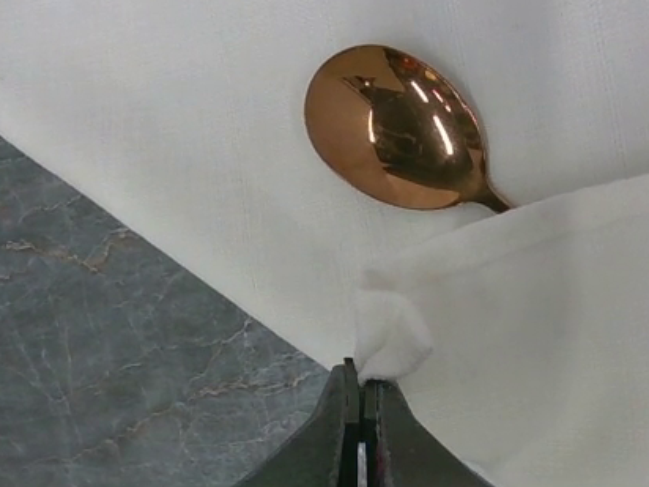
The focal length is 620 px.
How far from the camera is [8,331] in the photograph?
0.253 metres

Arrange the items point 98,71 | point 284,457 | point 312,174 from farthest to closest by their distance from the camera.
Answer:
point 98,71 > point 312,174 > point 284,457

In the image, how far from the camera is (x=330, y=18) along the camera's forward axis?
196 millimetres

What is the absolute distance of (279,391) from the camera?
0.687ft

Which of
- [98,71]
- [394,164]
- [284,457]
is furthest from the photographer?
[98,71]

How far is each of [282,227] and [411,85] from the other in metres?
0.064

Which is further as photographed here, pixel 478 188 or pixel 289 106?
pixel 289 106

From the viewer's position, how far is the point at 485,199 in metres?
0.177

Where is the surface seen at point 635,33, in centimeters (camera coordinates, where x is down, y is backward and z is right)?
(-5.7, -16.4, 8.4)

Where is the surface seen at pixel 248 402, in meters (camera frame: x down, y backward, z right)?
(0.056, -0.214, -0.027)

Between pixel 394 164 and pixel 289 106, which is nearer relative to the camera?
pixel 394 164

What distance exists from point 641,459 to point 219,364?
5.47 inches

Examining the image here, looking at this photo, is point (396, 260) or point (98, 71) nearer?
point (396, 260)

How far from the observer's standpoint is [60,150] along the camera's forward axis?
9.34 inches

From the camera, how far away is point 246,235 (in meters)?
0.210

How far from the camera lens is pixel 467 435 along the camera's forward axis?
0.179m

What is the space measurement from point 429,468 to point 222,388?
0.477 ft

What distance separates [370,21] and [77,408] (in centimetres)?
17.9

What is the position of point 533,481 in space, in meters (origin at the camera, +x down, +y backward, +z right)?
(0.070, -0.173, 0.062)

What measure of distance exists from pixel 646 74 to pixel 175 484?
20.7 centimetres

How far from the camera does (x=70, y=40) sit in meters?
0.233

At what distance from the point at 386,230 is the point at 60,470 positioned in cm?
16.6

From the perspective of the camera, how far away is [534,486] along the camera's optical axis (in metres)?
0.173
